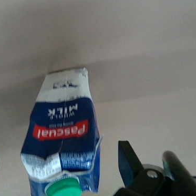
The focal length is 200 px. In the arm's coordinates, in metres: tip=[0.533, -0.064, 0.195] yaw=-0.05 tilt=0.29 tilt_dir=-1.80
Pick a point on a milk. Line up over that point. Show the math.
Milk: at (62, 127)
Going straight down, the gripper lands at: (70, 59)
Gap right in the image ≈ 0.001 m
Gap up in the image ≈ -0.013 m
Image right, in the arm's axes = (cos(yaw), sin(yaw)) = (cos(-0.05), sin(-0.05)) = (0.999, -0.050)
Image up, in the arm's axes = (-sin(yaw), cos(yaw)) = (0.050, 0.999)
Move = gap right · image right + gap up · image up = 0.001 · (0.999, -0.050) + (-0.013) · (0.050, 0.999) = (0.000, -0.013) m
Target = tip + move = (0.533, -0.064) + (0.000, -0.013) = (0.533, -0.077) m
Length of the move = √(0.000² + (-0.013)²) = 0.013 m
Already lined up (within 0.02 m)? 0.013 < 0.02, so yes
